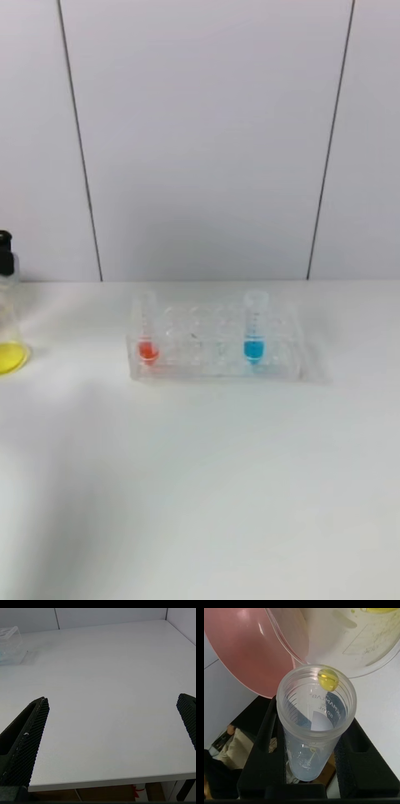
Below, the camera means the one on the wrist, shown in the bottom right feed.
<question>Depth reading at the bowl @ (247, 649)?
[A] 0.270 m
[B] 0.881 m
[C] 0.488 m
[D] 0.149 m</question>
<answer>[A] 0.270 m</answer>
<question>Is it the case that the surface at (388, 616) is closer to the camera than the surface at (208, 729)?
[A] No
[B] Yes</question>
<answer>[B] Yes</answer>
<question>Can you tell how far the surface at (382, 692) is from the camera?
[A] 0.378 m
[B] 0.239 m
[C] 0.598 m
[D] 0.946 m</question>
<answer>[B] 0.239 m</answer>
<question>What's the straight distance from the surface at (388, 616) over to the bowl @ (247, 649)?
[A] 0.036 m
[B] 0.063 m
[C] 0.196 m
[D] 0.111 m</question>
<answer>[C] 0.196 m</answer>
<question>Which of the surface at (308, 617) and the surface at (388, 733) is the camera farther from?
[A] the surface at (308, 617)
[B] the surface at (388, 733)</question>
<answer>[B] the surface at (388, 733)</answer>
